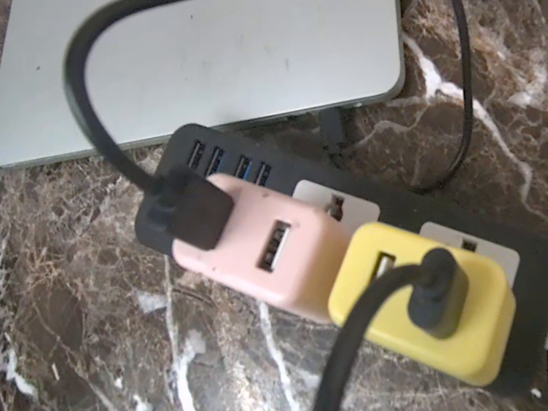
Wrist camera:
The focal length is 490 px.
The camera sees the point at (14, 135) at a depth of 0.280 metres.
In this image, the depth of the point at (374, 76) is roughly 0.198 metres.
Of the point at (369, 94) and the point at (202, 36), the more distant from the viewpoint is the point at (202, 36).
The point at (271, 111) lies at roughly 0.217 metres from the camera.
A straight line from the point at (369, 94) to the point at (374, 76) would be 0.007 metres long.
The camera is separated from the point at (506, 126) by 0.180 metres.
